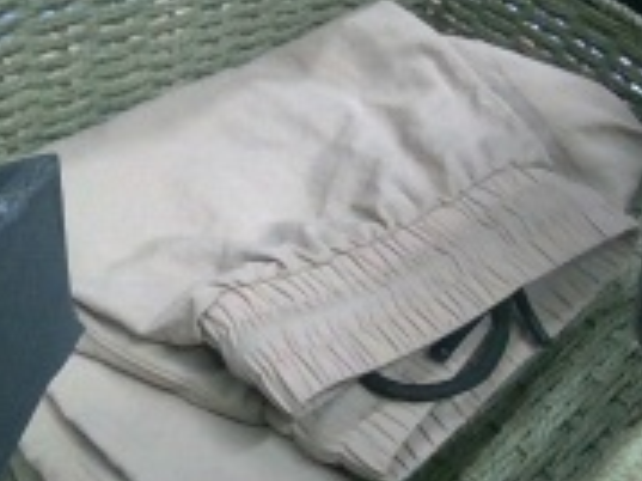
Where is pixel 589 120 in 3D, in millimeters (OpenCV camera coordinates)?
(125, -57, 367)

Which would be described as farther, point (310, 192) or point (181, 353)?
point (310, 192)

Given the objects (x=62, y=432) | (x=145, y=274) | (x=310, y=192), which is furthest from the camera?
(x=310, y=192)

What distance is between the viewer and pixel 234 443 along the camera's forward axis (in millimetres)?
256

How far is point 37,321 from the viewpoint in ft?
0.292

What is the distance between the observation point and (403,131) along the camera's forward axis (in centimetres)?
34.8

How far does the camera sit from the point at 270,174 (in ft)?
1.101

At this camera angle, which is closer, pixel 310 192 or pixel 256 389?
pixel 256 389

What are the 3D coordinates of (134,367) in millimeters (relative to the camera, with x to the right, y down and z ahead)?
(-61, 41, 255)

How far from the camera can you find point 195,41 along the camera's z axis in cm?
35.4

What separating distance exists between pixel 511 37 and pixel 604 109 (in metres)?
0.086

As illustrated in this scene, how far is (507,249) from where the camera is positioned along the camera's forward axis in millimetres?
299

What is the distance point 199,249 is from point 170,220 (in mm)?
32

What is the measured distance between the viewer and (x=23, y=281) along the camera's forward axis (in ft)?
0.278

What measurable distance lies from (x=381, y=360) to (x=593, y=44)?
0.238 meters

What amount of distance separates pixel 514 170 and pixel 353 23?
0.119 meters

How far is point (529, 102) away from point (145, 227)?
19.0cm

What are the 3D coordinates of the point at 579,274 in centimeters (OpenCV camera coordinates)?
(10.3, 1.3, 31.8)

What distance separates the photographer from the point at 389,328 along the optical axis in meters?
0.262

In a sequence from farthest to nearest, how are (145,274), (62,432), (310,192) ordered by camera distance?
(310,192), (145,274), (62,432)

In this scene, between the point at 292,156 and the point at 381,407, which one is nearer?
the point at 381,407

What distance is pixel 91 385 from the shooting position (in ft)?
0.832

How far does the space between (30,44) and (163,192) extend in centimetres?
7.8
